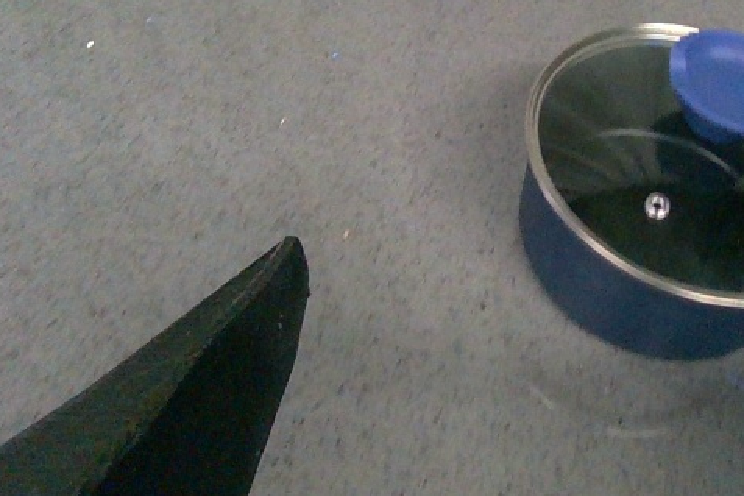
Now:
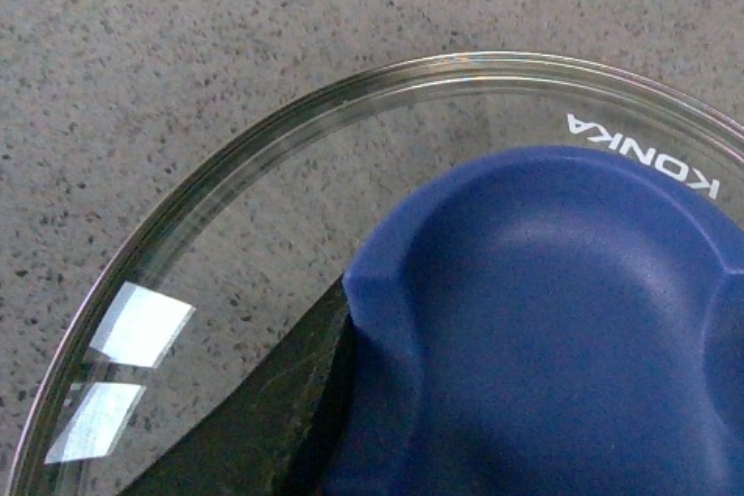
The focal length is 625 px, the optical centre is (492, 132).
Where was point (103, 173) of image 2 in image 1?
[39, 216]
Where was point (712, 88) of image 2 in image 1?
[366, 102]
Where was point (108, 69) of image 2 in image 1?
[20, 166]
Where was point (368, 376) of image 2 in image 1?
on the gripper
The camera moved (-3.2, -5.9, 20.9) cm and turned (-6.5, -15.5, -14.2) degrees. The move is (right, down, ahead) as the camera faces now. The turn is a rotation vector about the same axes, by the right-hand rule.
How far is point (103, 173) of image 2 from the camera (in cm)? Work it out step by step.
Same point in image 1: (39, 216)
Lens distortion: small
Without the rotation = (39, 216) rotated by (6.5, 15.5, 14.2) degrees = (260, 60)
Disparity in x = 260 - 103 = 157 px
Pixels from centre = 260 - 492 = -232 px
Depth = (focal length · move right - pixels from centre · move ahead) / disparity = (625 · (-3.2) - (-232) · 20.9) / 157 = (-2000 - (-4848.8)) / 157 = 2848.8 / 157 = 18.1 cm
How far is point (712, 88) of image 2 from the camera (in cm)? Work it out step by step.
Same point in image 1: (366, 102)
Lens distortion: small
Without the rotation = (366, 102) rotated by (6.5, 15.5, 14.2) degrees = (555, 22)
Disparity in x = 555 - 712 = -157 px
Pixels from centre = 555 - 492 = 63 px
Depth = (focal length · move right - pixels from centre · move ahead) / disparity = (625 · (-3.2) - 63 · 20.9) / (-157) = (-2000 - 1316.7) / (-157) = -3316.7 / (-157) = 21.1 cm
